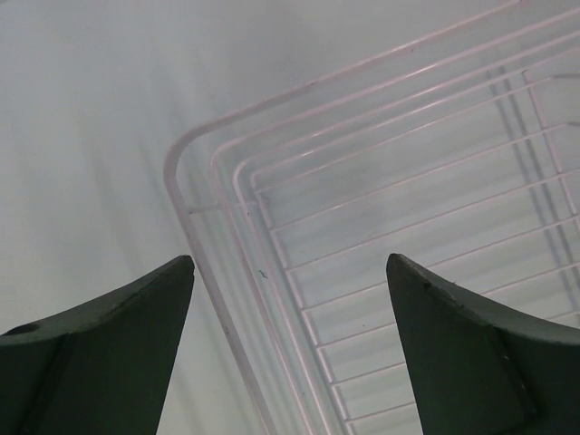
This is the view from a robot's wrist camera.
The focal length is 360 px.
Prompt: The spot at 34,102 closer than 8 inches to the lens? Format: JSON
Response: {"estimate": false}

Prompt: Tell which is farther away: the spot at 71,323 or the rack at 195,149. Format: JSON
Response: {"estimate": "rack at 195,149"}

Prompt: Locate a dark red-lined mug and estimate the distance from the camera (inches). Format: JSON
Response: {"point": null, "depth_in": null}

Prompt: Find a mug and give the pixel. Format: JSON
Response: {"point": null}

